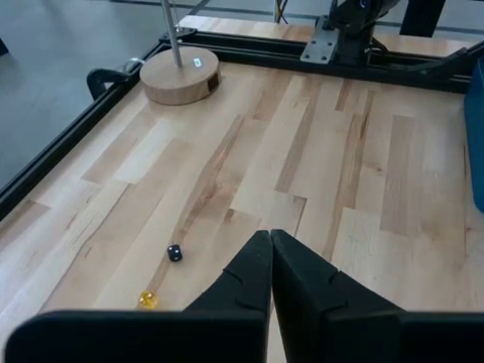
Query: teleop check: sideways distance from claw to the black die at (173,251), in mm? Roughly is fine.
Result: 84 mm left
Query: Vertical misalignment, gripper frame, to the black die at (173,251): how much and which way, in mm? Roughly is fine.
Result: 134 mm down
